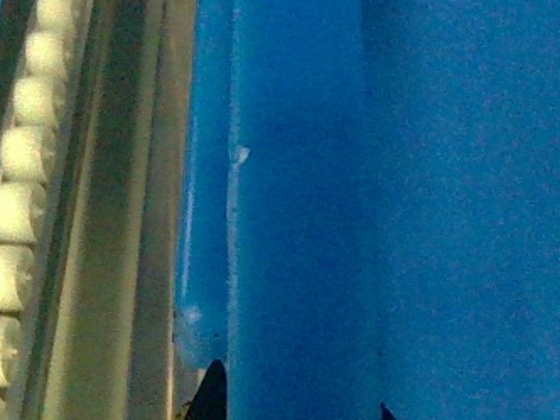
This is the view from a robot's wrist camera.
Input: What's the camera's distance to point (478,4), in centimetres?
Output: 28.8cm
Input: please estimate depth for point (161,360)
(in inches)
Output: 11.3in
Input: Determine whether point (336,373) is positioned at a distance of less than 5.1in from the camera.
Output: yep
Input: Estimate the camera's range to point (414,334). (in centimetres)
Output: 23.8cm
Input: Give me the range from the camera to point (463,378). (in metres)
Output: 0.234m
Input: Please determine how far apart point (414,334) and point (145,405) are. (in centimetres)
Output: 11.7cm
